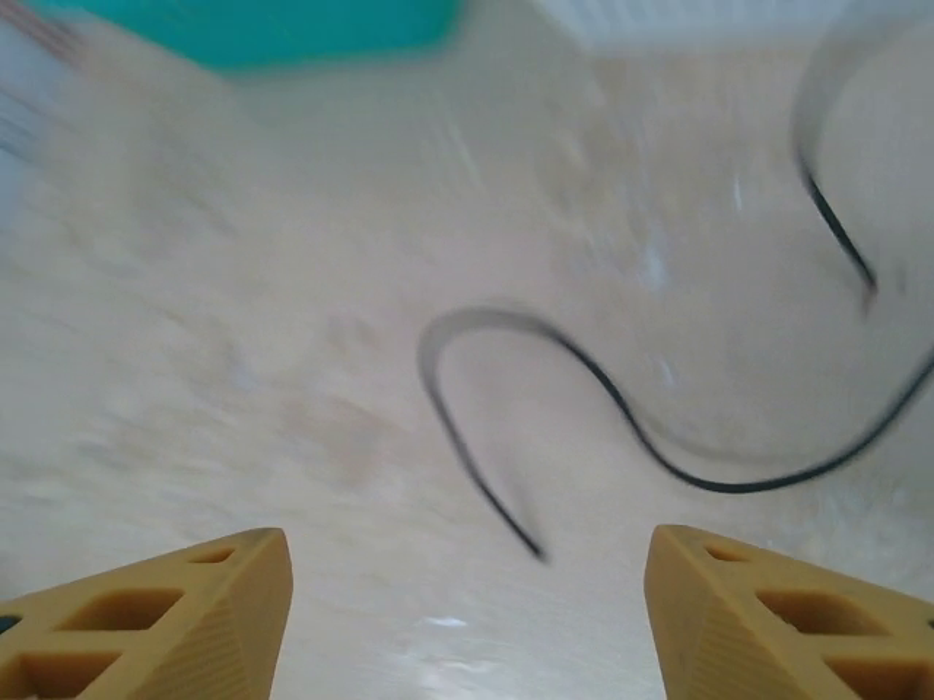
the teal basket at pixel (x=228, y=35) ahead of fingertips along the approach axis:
0.296 m
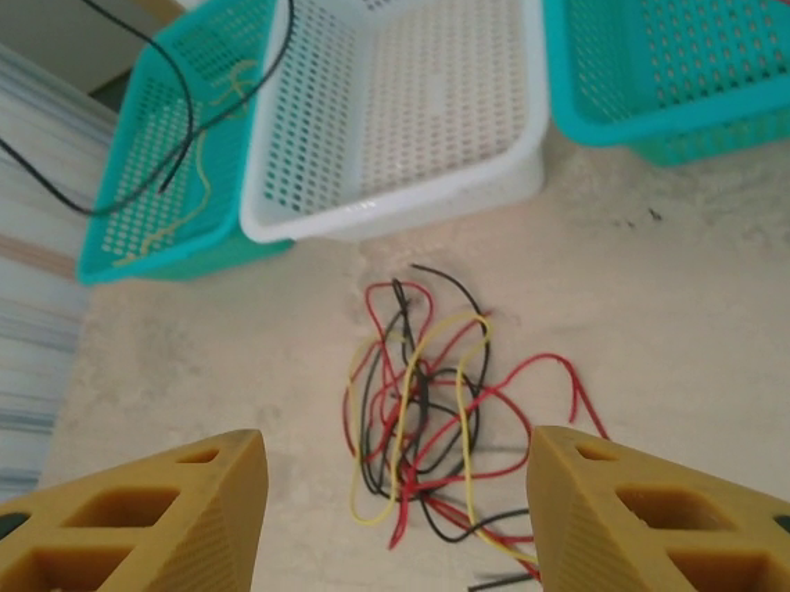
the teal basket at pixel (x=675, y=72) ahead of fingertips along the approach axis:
0.345 m
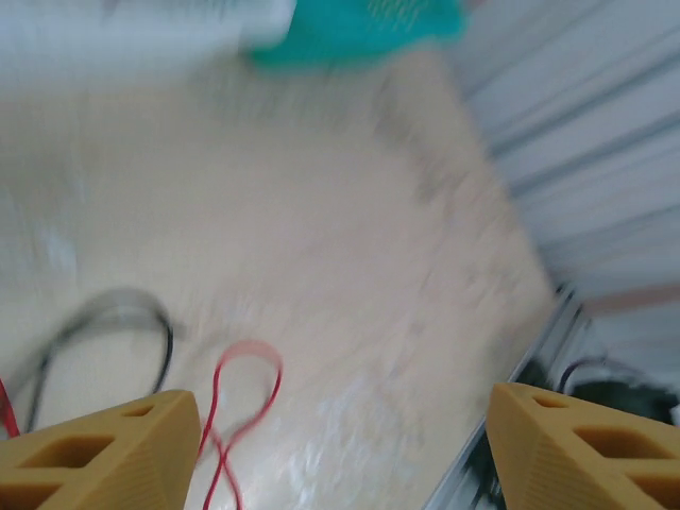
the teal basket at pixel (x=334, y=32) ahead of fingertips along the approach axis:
0.267 m
